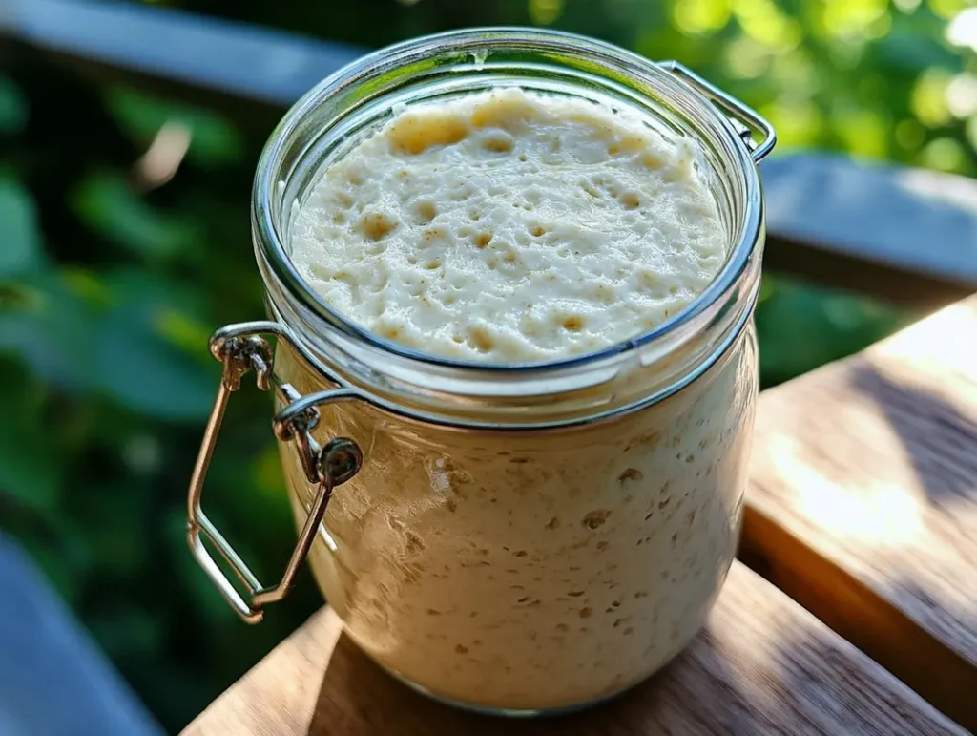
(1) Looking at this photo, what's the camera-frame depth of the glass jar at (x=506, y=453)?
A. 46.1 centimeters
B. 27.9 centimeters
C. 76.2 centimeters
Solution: B
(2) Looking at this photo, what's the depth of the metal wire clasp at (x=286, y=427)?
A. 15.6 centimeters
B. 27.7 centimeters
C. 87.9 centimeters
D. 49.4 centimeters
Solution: B
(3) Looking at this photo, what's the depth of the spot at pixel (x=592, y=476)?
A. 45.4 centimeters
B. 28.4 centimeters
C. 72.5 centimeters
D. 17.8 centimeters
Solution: B
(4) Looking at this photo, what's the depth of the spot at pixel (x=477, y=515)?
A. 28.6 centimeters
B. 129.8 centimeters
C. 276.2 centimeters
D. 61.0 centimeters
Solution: A
